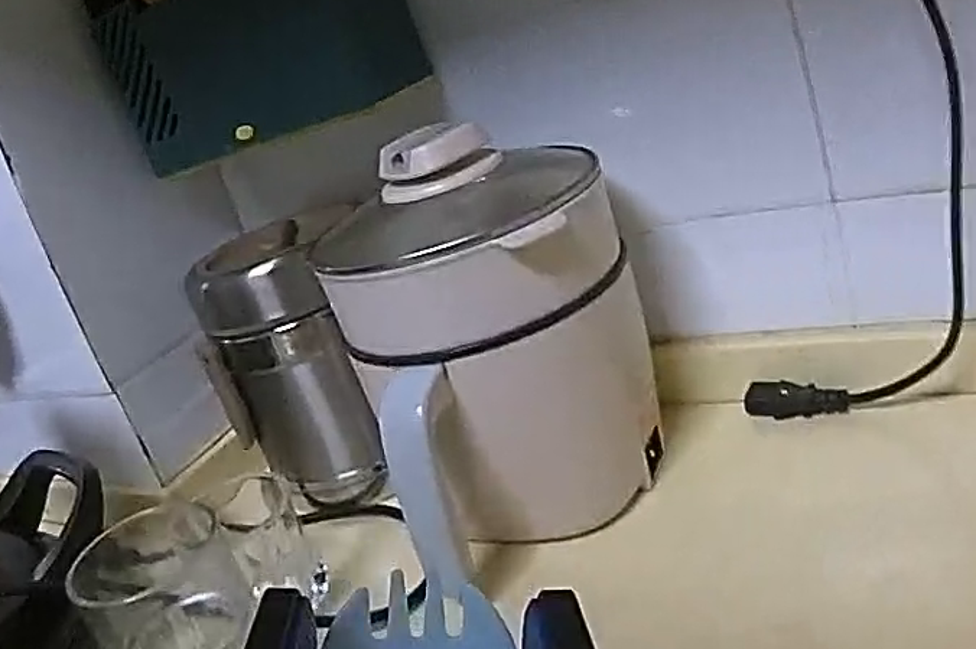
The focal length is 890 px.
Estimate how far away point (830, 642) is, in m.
0.347
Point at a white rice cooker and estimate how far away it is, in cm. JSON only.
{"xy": [490, 266], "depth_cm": 41.4}
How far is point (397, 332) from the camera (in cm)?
44.1
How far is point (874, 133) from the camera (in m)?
0.429
